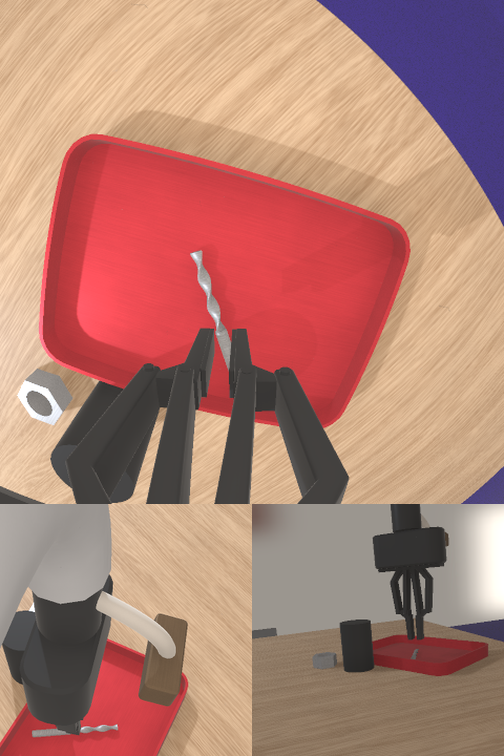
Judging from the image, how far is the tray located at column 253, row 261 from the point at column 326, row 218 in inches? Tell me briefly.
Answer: Estimated: 2.1 in.
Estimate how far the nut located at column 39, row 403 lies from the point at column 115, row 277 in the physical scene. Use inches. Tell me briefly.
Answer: Roughly 5.5 in in a straight line.
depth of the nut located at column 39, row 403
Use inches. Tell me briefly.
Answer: 7.9 in, roughly.
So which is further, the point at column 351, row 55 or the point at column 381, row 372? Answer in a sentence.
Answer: The point at column 381, row 372 lies farther out.
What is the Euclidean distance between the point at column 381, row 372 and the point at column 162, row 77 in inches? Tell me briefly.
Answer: roughly 10.3 in
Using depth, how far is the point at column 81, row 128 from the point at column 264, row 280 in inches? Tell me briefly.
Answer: Close to 6.2 in.
